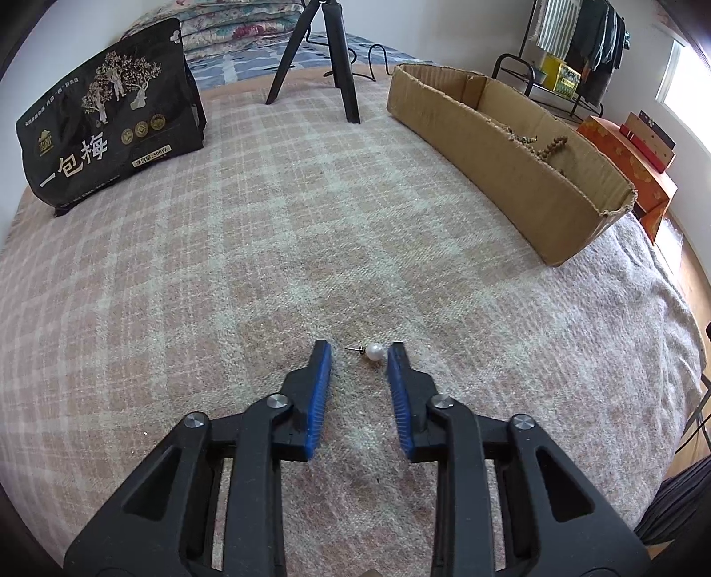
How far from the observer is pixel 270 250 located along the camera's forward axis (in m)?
0.158

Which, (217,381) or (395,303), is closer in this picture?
(217,381)

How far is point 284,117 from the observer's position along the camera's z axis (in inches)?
10.28

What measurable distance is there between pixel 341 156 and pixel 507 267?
0.521 ft

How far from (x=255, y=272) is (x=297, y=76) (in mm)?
405

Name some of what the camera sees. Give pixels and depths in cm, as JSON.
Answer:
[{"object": "pearl stud earring", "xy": [372, 351], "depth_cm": 12.5}, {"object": "pink-and-cream plaid blanket", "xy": [249, 248], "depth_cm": 15.8}, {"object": "cardboard box", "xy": [510, 147], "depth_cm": 15.1}]

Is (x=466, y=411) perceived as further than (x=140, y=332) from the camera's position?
No

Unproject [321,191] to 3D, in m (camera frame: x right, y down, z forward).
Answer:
(-0.025, -0.063, 0.190)

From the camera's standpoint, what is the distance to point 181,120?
19.3 cm

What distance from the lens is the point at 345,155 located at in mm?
218

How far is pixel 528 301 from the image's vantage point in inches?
5.98

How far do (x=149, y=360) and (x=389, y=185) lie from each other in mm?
200

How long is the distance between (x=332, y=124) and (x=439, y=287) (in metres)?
0.210

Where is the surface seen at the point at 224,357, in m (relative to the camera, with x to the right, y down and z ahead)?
(-0.066, 0.039, 0.121)

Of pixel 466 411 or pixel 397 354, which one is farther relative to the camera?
pixel 397 354

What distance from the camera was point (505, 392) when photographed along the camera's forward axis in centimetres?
12.1

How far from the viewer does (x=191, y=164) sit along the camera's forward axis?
20.9cm

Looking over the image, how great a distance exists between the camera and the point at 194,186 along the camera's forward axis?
0.624 feet
